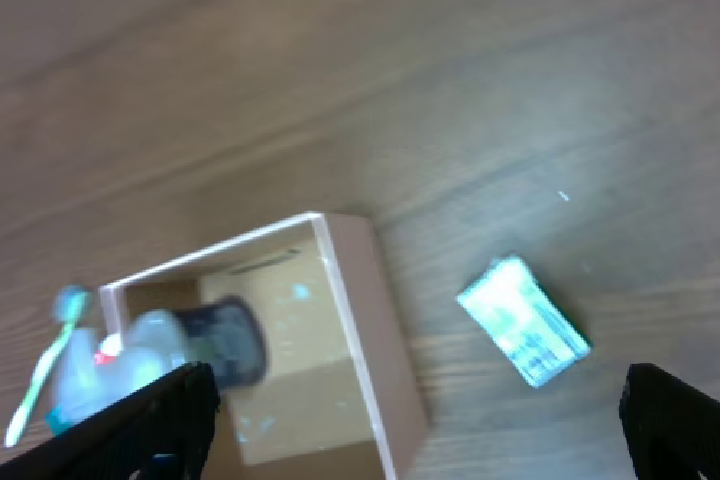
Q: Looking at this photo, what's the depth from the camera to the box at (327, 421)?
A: From where the picture was taken, the box is about 40.7 centimetres away.
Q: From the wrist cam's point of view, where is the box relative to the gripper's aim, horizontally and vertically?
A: For a straight-on approach to the box, shift the end effector 7.5 centimetres to the left and 25.9 centimetres down.
